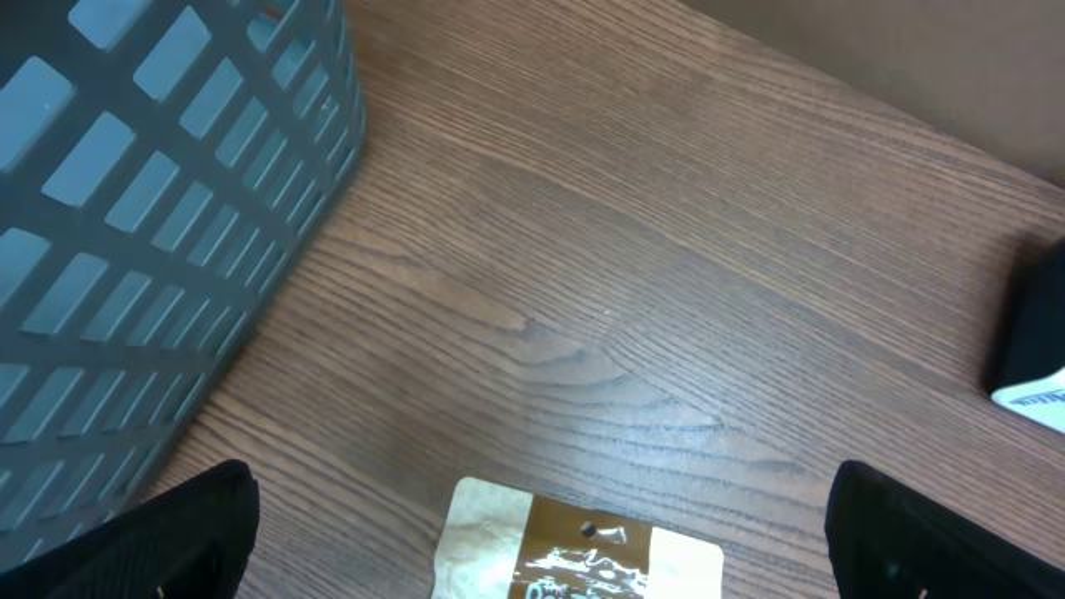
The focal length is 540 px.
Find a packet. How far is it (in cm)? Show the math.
Pixel: (530, 548)
Opposite edges: (441, 538), (691, 538)
Size in pixels = 691 - 441 = 250 px
Physical size: about 14.0 cm
Depth = focal length * physical size / size in pixels = 540 * 14.0 / 250 = 30.2 cm
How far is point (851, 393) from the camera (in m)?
0.331
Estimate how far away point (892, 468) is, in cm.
32.3
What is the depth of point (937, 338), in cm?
34.1
